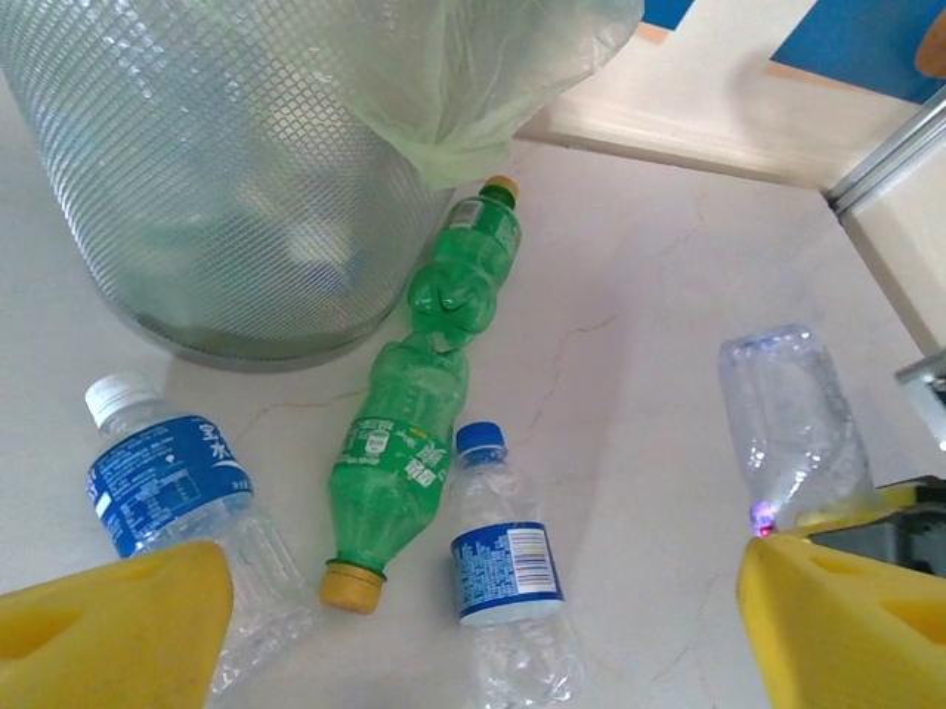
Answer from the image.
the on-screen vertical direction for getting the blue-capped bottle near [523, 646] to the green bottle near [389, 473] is up
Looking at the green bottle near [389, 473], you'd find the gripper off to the right in this shot.
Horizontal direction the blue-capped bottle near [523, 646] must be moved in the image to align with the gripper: left.
